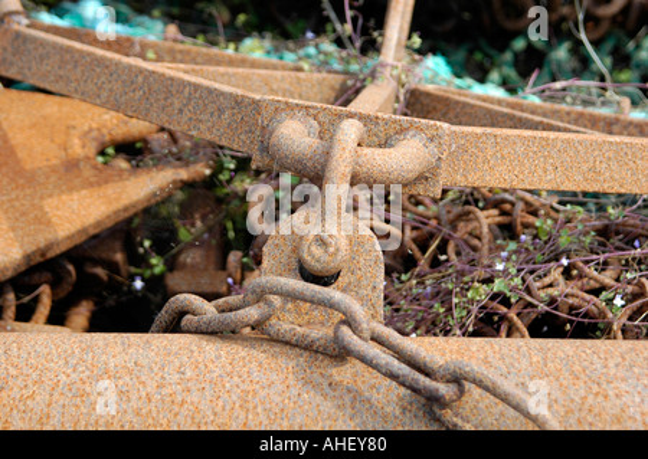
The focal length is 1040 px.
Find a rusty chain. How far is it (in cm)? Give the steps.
Position in the image: (344, 304)
Edge pixels: (177, 295), (555, 428)
Size in the image = sqrt((555 - 177)**2 + (428 - 295)**2) = 401 px
True size ~ 31.0 cm
Distance from the camera = focal length * true size / size in the image = 1040 * 31.0 / 401 = 80.4 cm
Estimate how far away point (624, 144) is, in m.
1.018
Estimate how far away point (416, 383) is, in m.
0.766
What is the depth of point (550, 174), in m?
1.027
